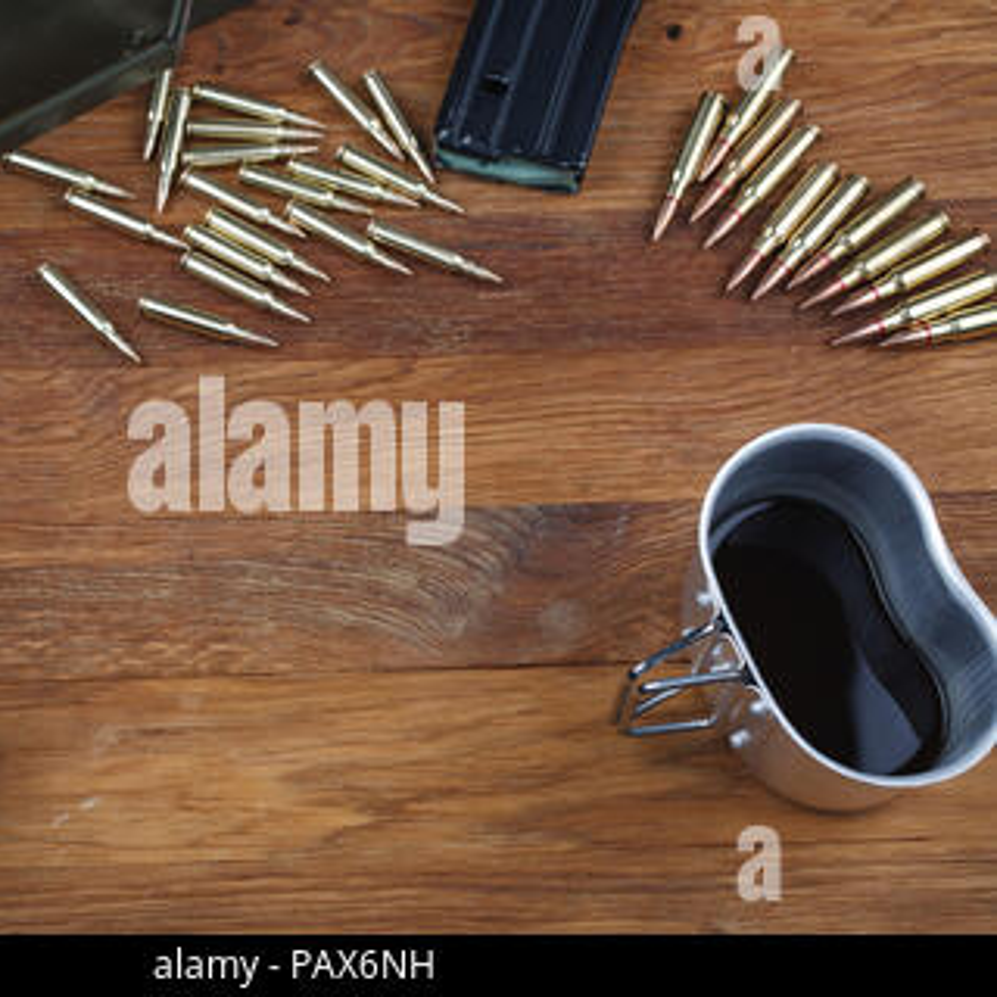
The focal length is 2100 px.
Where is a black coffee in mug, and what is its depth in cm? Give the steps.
Position in the image: (827, 637)
Endpoints: (746, 509), (914, 771)
Size in pixels = √((914 - 746)² + (771 - 509)²) = 311 px
True size ≈ 9.3 cm
Depth = focal length · true size / size in pixels = 2100 · 9.3 / 311 = 62.8 cm
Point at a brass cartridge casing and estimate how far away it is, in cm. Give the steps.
Position in the image: (883, 257)
Endpoints: (799, 306), (945, 216)
Size in pixels = √((945 - 799)² + (306 - 216)²) = 172 px
True size ≈ 5.7 cm
Depth = focal length · true size / size in pixels = 2100 · 5.7 / 172 = 69.6 cm
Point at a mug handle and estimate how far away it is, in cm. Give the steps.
Position in the image: (674, 686)
Endpoints: (618, 730), (730, 637)
Size in pixels = √((730 - 618)² + (730 - 637)²) = 146 px
True size ≈ 4.5 cm
Depth = focal length · true size / size in pixels = 2100 · 4.5 / 146 = 64.7 cm
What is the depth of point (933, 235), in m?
0.69
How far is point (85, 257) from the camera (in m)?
0.70
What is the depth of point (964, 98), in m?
0.71
